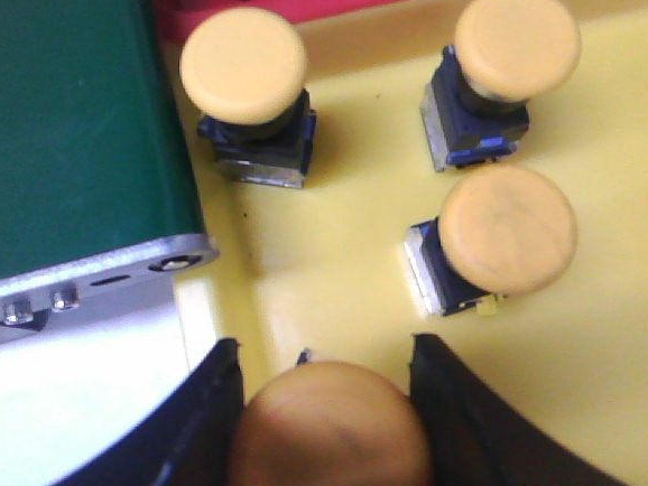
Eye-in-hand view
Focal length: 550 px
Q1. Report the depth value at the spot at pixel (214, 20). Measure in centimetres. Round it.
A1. 17 cm

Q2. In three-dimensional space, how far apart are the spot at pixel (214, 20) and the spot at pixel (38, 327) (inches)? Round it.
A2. 5 in

